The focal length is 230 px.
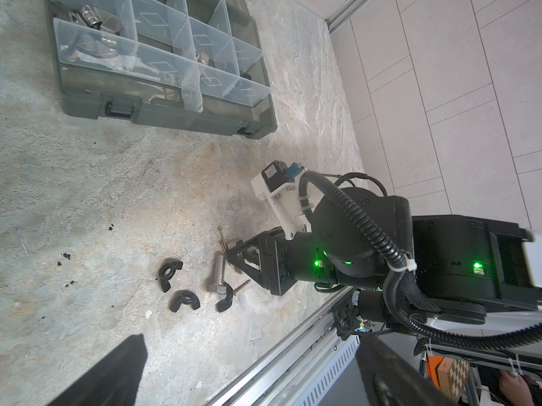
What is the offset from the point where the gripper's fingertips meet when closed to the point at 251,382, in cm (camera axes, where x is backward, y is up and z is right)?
(-23.5, -19.6, -2.0)

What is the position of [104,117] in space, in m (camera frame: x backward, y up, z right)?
(-0.261, 0.096, -0.201)

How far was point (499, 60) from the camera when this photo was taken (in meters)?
0.60

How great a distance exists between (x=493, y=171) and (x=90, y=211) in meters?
0.85

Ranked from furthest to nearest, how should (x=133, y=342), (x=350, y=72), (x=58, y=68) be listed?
(x=350, y=72) > (x=58, y=68) > (x=133, y=342)

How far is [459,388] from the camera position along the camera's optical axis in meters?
0.86

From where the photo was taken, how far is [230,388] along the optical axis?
0.30 metres

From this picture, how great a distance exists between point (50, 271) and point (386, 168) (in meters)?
0.84

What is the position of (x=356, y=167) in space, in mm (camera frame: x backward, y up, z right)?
(-724, 98, 256)

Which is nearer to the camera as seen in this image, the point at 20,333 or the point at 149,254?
the point at 20,333

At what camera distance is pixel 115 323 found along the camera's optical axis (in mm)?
225

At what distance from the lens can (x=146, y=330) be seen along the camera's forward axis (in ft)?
0.80

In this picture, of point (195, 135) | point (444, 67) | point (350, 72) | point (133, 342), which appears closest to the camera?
point (133, 342)

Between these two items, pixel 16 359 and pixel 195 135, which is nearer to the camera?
pixel 16 359

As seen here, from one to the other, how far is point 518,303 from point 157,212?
1.176 feet

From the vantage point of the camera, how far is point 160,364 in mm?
246

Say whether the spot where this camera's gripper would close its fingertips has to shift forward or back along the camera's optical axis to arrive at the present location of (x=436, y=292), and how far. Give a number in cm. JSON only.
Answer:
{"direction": "forward", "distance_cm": 11.6}

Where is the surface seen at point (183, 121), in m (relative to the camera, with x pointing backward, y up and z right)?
(-0.305, 0.102, -0.121)

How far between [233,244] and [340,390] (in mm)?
372

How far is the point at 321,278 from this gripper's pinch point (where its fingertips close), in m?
0.20

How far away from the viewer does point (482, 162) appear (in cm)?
63.4

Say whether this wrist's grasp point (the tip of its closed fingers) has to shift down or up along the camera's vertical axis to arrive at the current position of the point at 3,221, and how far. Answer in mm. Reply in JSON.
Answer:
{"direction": "up", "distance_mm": 42}

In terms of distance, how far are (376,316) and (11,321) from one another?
579mm

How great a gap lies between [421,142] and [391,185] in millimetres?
140

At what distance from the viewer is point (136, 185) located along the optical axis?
0.27 m

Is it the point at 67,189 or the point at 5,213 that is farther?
the point at 67,189

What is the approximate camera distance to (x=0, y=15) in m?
0.22
